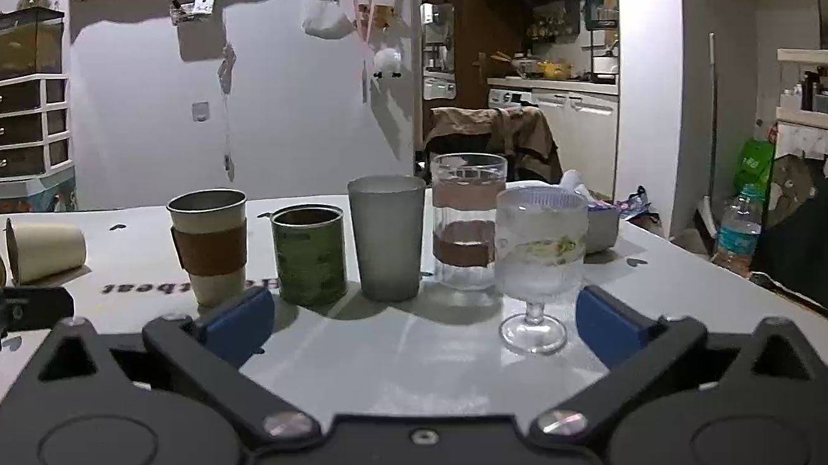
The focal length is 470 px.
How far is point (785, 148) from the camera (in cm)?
124.4
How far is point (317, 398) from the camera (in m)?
0.294
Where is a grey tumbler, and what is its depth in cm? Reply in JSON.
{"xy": [385, 204], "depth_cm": 41.8}
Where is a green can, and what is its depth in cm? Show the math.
Position in the image: (309, 238)
Endpoints: (276, 256), (344, 253)
Apparent span = √((344 − 276)² + (256 − 253)²) = 68 px
Real span ≈ 6.6 cm
Distance from the camera = focal length × real span ÷ apparent span = 470 × 6.6 ÷ 68 = 45.6 cm
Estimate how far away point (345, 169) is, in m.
1.419
